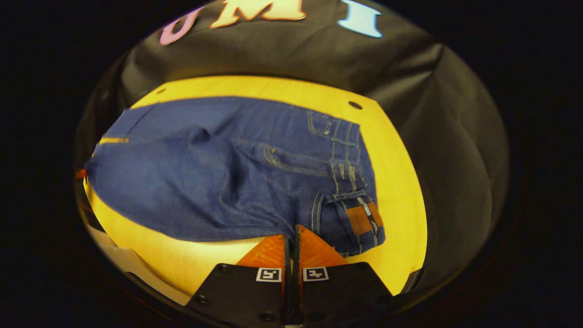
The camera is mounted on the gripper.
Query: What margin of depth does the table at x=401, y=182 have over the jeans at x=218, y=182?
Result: Around 8.6 centimetres.
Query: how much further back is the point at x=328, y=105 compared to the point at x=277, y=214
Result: Around 21.4 centimetres.
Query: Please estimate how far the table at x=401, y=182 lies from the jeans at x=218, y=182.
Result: Around 35.5 centimetres.
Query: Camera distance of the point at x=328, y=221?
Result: Around 17.4 centimetres.
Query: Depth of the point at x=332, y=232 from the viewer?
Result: Around 16.4 centimetres.
